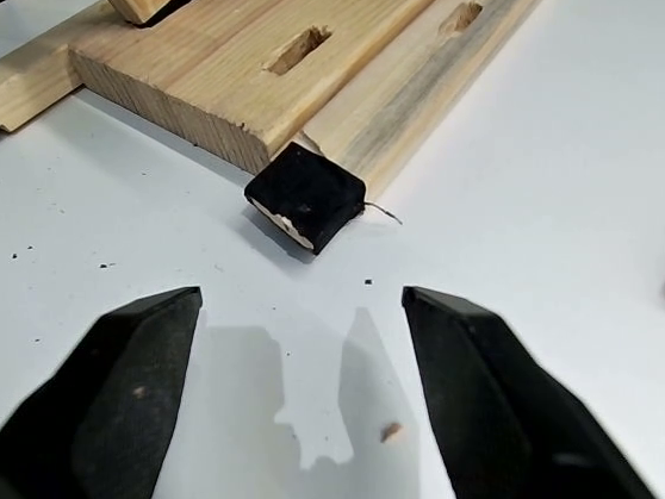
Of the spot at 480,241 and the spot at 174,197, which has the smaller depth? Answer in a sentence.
The nearer one is the spot at 480,241.
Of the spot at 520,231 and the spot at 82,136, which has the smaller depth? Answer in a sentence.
The nearer one is the spot at 520,231.
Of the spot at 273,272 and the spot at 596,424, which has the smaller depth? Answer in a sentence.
The nearer one is the spot at 596,424.
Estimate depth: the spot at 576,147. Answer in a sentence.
It's about 5.7 inches away.
